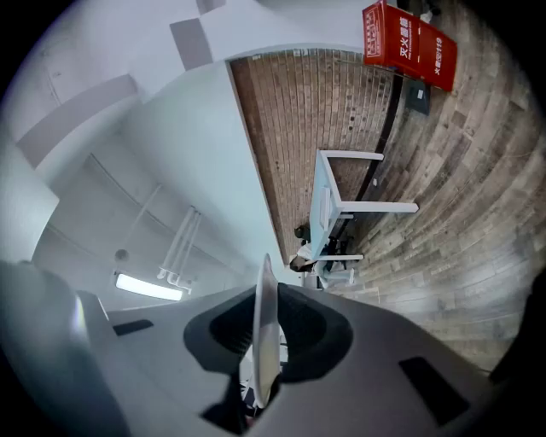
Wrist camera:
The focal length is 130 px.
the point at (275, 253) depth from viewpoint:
3.56m
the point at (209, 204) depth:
2.00m
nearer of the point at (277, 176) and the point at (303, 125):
the point at (303, 125)
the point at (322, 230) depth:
1.12m
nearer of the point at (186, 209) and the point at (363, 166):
the point at (363, 166)
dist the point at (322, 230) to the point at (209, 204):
1.77m
